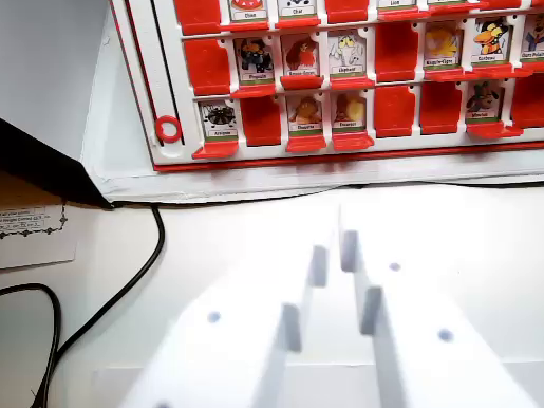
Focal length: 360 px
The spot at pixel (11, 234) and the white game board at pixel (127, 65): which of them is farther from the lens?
spot at pixel (11, 234)
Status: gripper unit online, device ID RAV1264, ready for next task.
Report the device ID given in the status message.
RAV1264
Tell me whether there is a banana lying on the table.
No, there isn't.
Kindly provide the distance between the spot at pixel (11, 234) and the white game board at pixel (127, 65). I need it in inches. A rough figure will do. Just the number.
7
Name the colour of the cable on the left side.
The cable is black.
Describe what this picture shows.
A gripper reaches over a white surface towards a red and white game board with small picture cards in flip-up frames, with a black cable on the left.
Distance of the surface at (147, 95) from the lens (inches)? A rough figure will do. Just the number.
10
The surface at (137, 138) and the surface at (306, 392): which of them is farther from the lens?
surface at (137, 138)
